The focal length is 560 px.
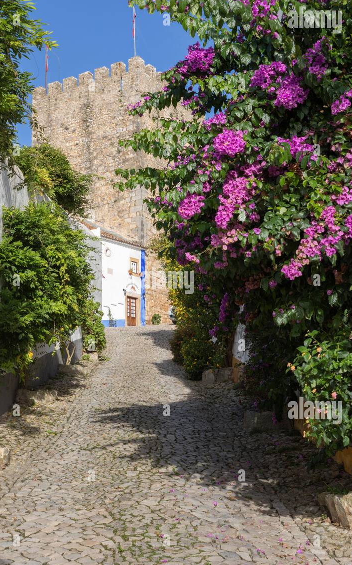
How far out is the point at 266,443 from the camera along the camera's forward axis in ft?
26.4

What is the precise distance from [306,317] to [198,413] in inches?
244

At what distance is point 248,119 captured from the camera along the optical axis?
496cm

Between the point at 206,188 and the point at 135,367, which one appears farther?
the point at 135,367

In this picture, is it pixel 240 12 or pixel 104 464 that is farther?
pixel 104 464

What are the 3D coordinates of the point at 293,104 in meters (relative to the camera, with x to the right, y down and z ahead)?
(0.98, -1.47, 4.75)

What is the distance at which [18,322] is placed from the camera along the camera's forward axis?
8502 millimetres

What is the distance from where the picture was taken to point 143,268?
106 ft

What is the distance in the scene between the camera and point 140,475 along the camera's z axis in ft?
21.2

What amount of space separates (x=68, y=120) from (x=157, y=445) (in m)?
30.5

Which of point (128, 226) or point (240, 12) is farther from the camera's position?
point (128, 226)

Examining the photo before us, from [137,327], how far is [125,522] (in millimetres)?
21104

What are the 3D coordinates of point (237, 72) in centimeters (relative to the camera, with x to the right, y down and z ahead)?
(57, -197, 537)

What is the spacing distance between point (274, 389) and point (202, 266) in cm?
268

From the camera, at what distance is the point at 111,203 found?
33.8 meters

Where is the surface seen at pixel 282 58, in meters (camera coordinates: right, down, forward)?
(0.90, -1.91, 4.90)

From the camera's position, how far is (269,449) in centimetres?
769

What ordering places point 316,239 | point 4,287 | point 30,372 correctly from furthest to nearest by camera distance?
point 30,372
point 4,287
point 316,239

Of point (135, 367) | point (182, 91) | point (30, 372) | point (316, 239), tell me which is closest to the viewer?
point (316, 239)

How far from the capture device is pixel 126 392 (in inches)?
472

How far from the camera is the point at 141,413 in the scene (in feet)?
32.8

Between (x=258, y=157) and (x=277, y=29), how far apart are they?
3.28 feet

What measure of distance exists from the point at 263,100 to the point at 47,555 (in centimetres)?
412
